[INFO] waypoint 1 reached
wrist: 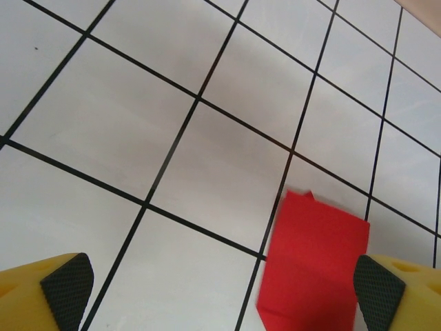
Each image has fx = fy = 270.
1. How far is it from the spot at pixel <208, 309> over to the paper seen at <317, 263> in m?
0.104 m
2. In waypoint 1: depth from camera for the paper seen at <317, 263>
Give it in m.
0.236 m
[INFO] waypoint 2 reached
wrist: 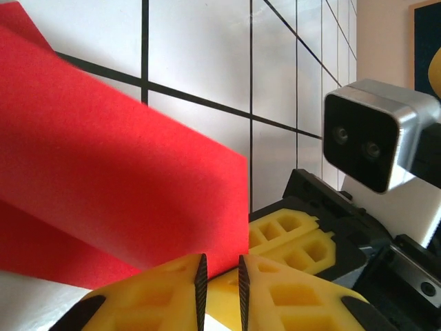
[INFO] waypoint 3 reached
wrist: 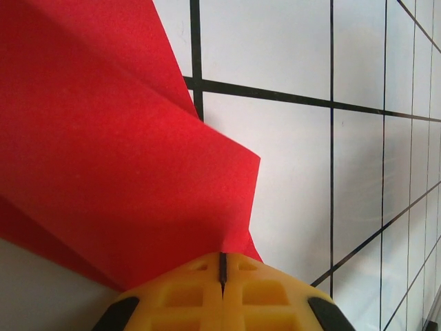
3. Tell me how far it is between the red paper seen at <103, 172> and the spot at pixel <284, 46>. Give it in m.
0.098 m
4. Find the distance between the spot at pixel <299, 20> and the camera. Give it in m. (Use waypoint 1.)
0.302 m
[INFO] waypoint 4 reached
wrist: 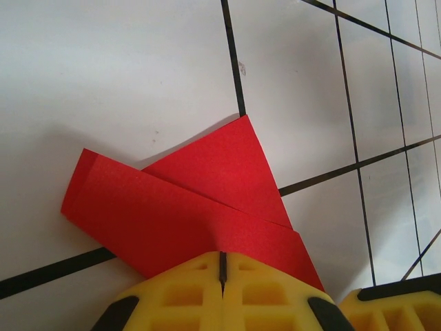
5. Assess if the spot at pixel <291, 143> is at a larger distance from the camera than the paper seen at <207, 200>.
Yes
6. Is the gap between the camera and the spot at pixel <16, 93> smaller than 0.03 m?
No
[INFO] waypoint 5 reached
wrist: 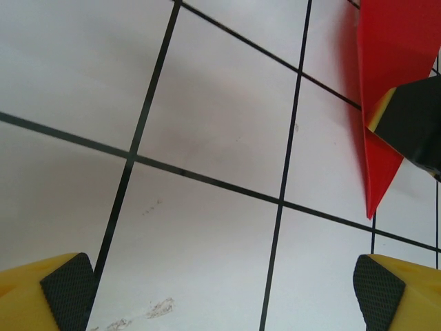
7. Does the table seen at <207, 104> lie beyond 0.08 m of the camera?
Yes
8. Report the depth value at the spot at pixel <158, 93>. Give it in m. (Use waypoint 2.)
0.129 m
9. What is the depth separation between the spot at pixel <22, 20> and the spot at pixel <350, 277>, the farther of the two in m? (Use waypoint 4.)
0.095 m
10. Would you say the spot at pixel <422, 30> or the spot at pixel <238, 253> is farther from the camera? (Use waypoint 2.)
The spot at pixel <422, 30>
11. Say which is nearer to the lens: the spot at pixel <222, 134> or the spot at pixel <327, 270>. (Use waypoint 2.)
The spot at pixel <327, 270>
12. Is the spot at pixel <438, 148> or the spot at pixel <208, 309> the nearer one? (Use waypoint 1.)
The spot at pixel <208, 309>
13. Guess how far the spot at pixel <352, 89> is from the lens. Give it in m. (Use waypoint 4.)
0.181 m
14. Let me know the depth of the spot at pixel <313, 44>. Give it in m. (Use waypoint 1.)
0.301 m
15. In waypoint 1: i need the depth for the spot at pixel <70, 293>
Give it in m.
0.083 m
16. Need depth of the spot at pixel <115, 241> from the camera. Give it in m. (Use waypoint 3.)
0.066 m
